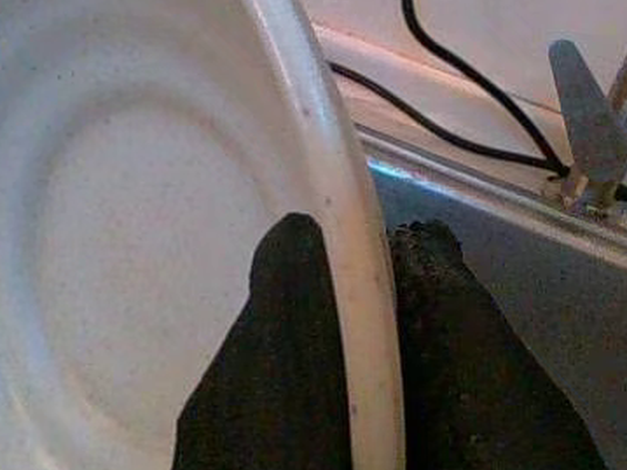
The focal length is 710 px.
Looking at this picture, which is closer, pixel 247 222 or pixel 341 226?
pixel 341 226

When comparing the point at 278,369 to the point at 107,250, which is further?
the point at 107,250

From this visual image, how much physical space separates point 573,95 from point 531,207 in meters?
0.061

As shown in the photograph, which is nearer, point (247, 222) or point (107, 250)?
point (247, 222)

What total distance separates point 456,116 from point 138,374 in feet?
1.061

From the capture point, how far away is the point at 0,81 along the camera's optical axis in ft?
0.470

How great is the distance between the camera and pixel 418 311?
2.78 inches

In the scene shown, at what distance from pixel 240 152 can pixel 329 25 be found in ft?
1.174

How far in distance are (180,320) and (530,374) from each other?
8.3 cm

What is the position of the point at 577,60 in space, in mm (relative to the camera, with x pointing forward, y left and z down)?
(331, -126, -84)

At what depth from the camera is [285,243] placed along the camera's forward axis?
8.1 cm

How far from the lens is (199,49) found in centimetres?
11.2

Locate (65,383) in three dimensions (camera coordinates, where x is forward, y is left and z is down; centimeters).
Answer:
(15.6, 5.5, 3.3)

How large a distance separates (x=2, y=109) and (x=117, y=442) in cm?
7.5

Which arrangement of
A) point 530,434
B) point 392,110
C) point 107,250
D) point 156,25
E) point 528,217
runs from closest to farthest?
1. point 530,434
2. point 156,25
3. point 107,250
4. point 528,217
5. point 392,110

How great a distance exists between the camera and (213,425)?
63mm

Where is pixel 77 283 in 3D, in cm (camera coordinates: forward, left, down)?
(15.1, 5.1, 1.0)

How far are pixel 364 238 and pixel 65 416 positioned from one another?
0.385ft

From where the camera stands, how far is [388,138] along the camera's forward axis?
380mm

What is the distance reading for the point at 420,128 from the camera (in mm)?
429

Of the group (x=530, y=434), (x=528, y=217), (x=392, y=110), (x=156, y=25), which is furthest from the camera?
(x=392, y=110)

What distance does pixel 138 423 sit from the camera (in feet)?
0.479

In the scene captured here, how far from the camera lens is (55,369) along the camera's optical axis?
0.157 meters
